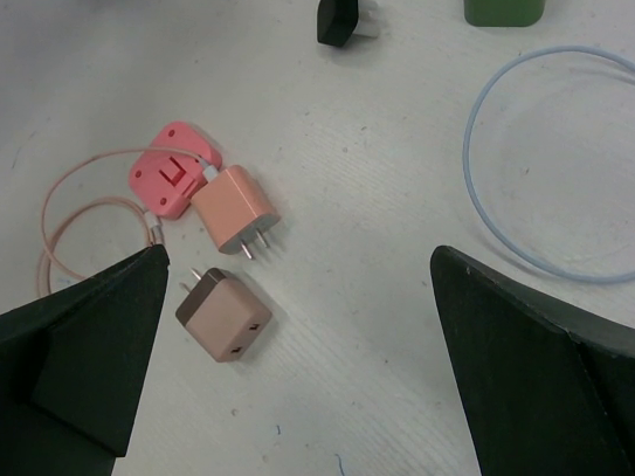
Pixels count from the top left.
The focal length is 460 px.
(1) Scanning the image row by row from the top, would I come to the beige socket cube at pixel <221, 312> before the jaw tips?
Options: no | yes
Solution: no
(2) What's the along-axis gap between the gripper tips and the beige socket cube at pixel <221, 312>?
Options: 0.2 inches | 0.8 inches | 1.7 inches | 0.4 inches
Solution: 1.7 inches
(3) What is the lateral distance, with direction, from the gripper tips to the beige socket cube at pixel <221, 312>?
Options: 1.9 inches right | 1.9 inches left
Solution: 1.9 inches left
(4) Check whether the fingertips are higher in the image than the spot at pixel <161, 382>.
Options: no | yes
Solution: yes
